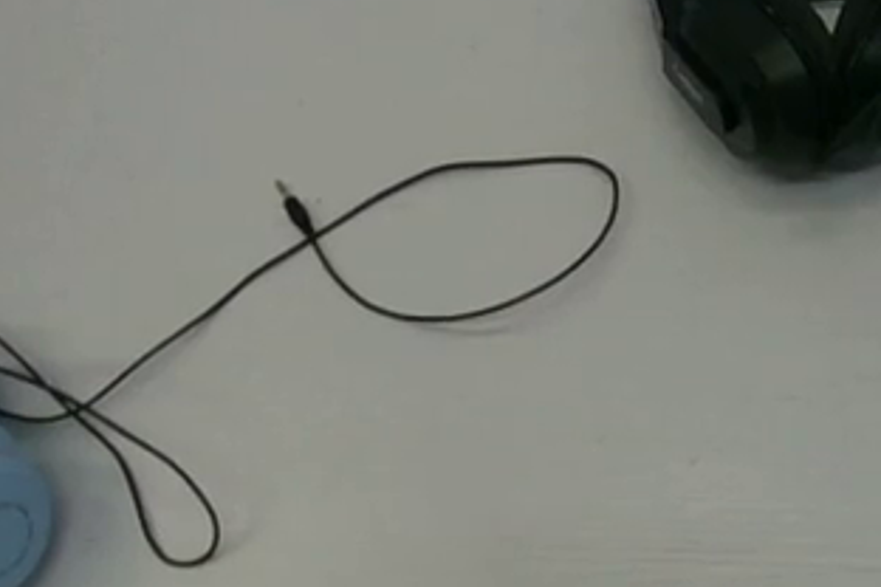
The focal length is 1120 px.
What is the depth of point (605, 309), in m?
0.48
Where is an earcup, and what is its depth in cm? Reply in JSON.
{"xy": [752, 35], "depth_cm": 42.9}
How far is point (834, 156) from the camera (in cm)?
47.8
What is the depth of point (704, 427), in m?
0.46
